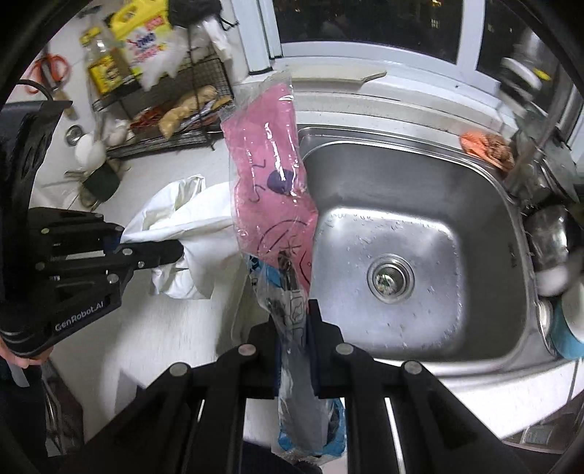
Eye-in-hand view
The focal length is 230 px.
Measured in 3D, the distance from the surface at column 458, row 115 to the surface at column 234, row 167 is 47 cm.
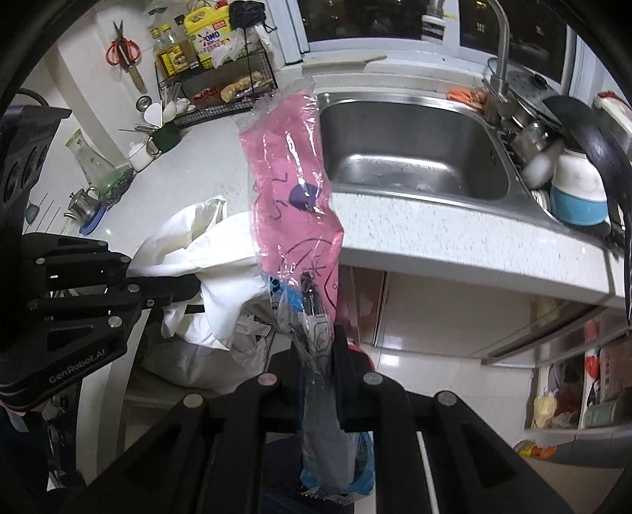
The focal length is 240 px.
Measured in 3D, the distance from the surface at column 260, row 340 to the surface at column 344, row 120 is 77 cm.
